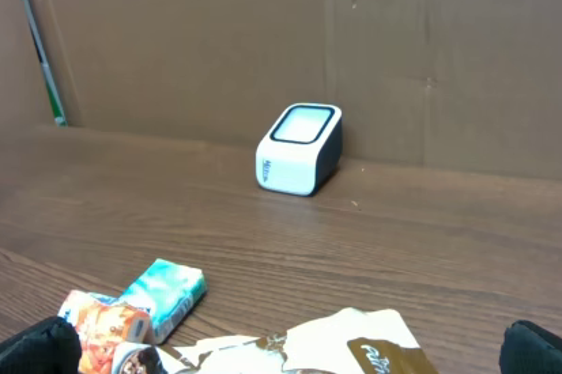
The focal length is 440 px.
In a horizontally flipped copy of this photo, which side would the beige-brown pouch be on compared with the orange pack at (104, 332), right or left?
Left.
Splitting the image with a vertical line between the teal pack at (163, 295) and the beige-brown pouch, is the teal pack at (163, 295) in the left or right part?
Left.
